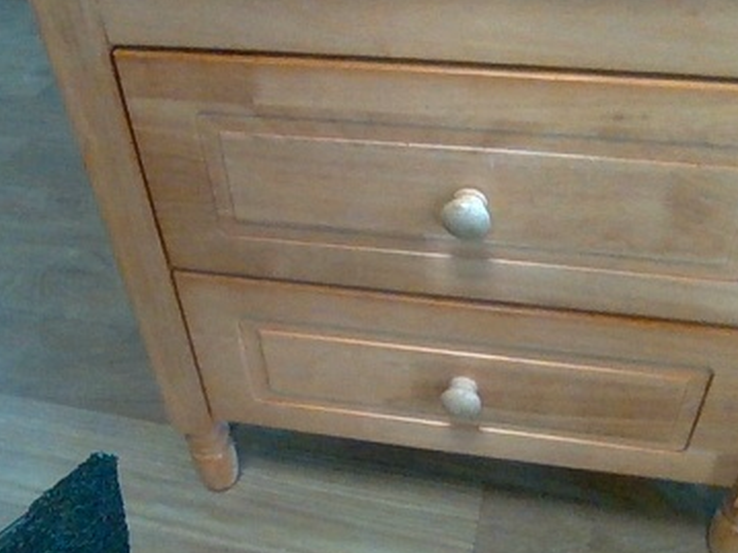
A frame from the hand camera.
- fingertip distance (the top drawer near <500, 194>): 33.3 centimetres.
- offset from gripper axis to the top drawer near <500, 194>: Right by 5.4 centimetres, down by 9.6 centimetres.
